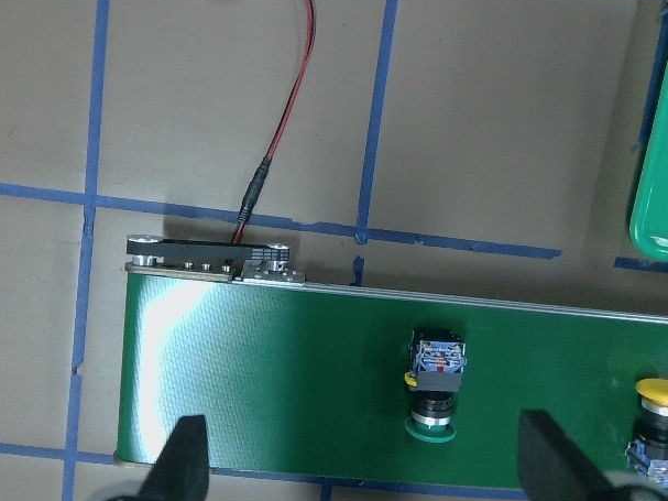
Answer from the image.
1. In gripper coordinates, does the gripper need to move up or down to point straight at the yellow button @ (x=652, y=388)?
down
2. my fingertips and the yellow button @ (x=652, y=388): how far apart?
13.9 in
